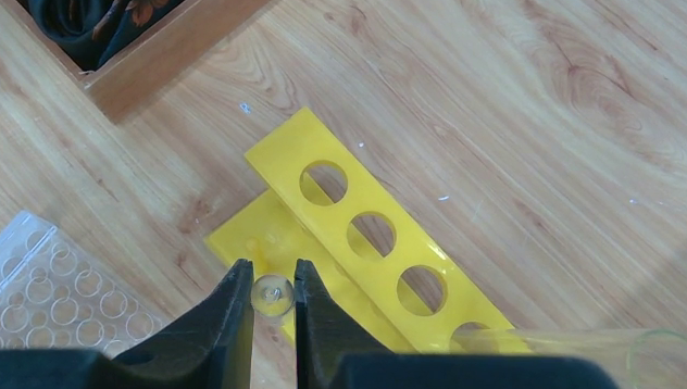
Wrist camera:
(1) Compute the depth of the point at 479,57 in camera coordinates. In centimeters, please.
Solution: Estimated at 35 centimeters.
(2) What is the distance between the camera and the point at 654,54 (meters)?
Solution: 0.36 meters.
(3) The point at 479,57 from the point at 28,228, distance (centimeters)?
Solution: I'd say 32 centimeters.
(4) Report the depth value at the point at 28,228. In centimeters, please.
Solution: Roughly 27 centimeters.
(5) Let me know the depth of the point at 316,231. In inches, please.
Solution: About 8 inches.
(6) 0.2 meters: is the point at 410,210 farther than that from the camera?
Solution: yep
